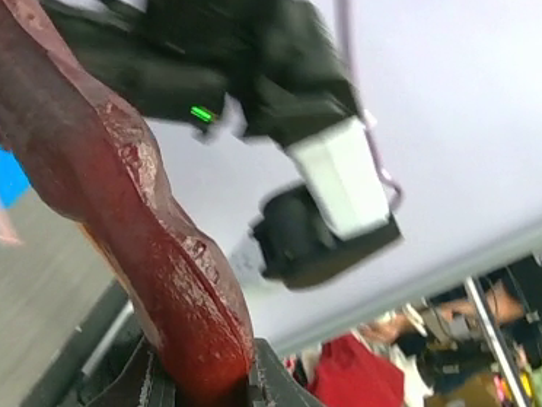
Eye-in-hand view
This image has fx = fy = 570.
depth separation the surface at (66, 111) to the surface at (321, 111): 24.2 cm.
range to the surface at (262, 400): 8.9 cm.
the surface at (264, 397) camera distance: 9.0 cm.
